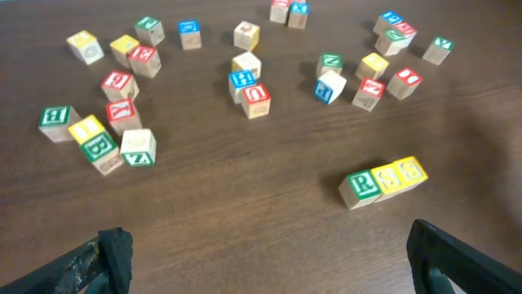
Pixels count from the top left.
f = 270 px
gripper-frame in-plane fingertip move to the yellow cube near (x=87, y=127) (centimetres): left 19.7, down 3.9
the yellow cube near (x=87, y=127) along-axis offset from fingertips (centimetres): 20.7
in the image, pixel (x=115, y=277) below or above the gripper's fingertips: below
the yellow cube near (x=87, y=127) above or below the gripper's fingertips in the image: above
